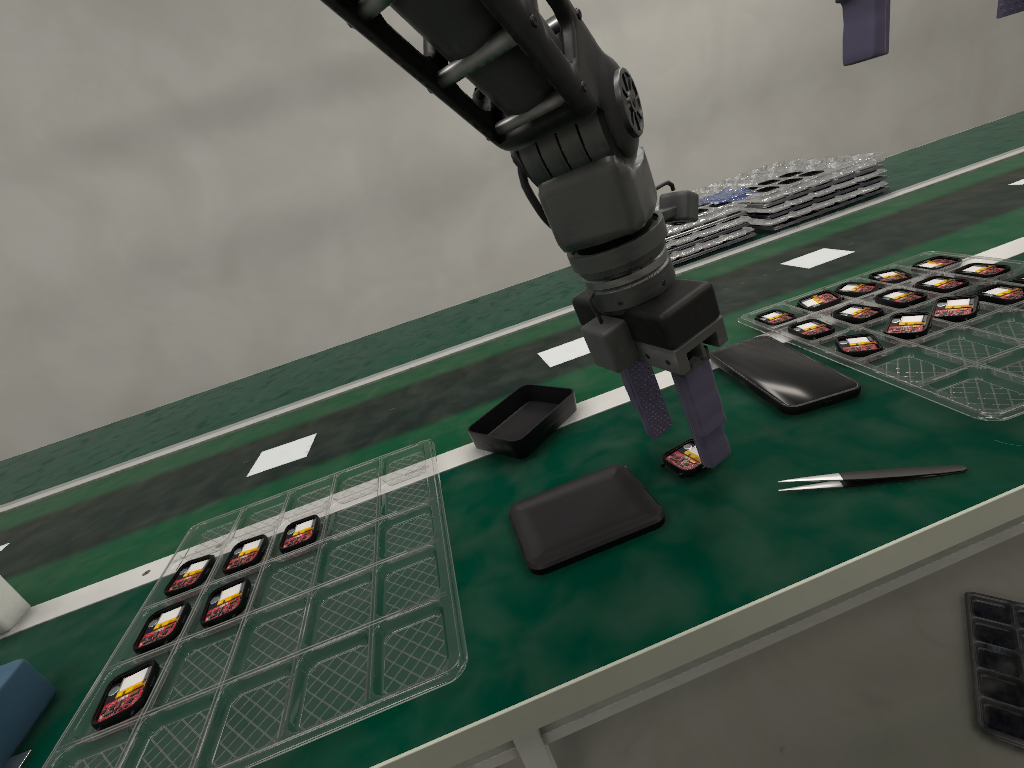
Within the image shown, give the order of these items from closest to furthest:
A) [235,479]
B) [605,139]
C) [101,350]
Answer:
[605,139] < [235,479] < [101,350]

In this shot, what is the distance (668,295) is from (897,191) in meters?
1.069

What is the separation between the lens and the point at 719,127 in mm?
2087

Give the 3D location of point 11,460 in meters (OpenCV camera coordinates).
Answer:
(-1.174, 0.179, 1.123)

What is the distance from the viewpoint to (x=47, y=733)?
1.195ft

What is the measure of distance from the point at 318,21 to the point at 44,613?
74.57 inches

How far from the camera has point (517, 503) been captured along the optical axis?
438 millimetres

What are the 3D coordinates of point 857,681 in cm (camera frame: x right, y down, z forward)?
(65.1, 56.0, 90.2)

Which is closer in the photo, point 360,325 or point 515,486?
point 515,486

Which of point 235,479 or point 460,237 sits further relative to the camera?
point 460,237

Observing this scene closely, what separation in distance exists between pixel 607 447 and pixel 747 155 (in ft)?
7.267

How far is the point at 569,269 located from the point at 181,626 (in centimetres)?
107.5

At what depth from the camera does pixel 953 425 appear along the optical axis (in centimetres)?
38.3

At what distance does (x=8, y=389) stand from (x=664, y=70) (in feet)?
9.412

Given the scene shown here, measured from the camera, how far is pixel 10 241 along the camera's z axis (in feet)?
5.508

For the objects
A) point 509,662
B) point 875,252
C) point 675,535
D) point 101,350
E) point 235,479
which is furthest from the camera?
point 101,350

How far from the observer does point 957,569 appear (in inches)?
40.74

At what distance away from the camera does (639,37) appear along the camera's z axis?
1894 millimetres

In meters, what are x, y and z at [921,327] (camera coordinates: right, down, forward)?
(0.427, -0.059, 0.499)

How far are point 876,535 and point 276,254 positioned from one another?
204.0 cm

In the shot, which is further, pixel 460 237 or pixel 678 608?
pixel 460 237

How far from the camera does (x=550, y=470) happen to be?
1.586 feet

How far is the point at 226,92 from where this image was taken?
5.470 feet
